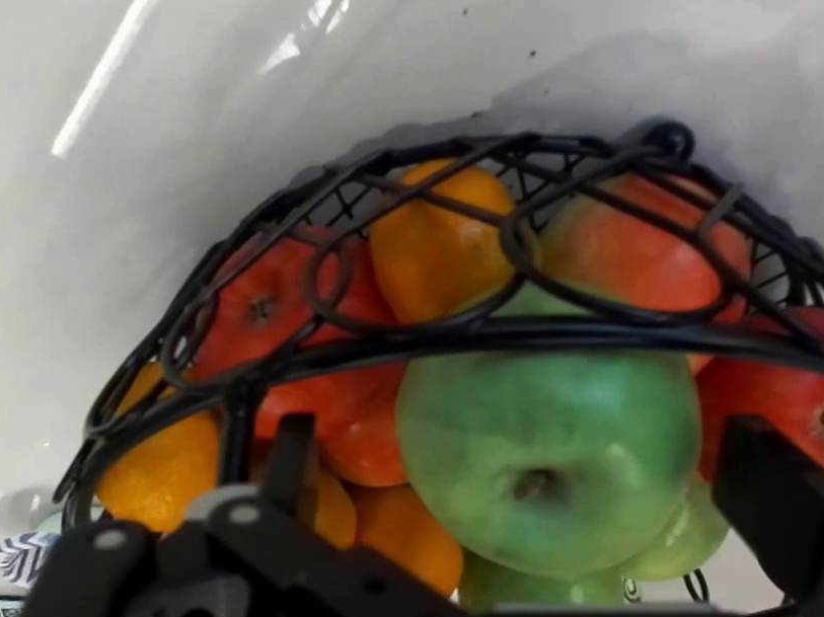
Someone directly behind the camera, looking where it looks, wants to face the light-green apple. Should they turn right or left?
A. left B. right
B.

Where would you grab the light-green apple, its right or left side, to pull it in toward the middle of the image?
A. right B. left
B.

